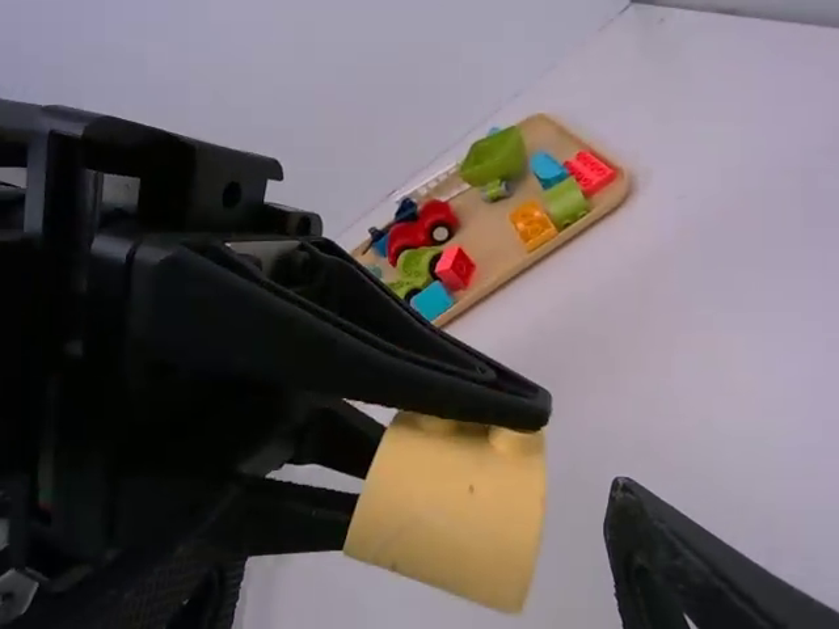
Query: If objects were handed over in order from the top of the image to the bottom, which of the pale yellow block at x=450, y=511 or the small yellow block at x=534, y=228 would be handed over last?
Result: the pale yellow block
Query: With only the camera's flash lighting them and equally reflective surfaces, which should I tell someone will look brighter, the pale yellow block at x=450, y=511 or the car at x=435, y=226?
Result: the pale yellow block
Query: Compared with the pale yellow block at x=450, y=511, does the small yellow block at x=534, y=228 need the focus ring turned more toward minimum focus?
Result: no
